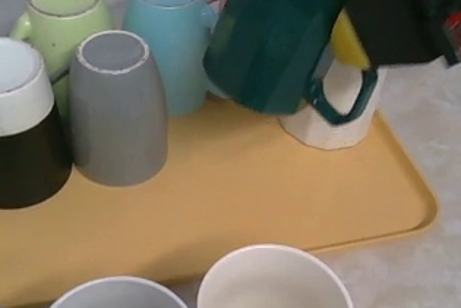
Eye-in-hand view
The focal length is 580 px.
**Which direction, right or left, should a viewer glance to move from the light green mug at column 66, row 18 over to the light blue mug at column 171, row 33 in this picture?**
right

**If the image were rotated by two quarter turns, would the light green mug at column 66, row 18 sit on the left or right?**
right

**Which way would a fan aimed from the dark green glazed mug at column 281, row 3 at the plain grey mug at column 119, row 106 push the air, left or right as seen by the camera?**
left

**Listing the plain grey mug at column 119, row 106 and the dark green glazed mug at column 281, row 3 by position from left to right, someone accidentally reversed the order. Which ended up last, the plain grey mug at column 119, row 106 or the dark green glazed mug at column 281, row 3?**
the plain grey mug

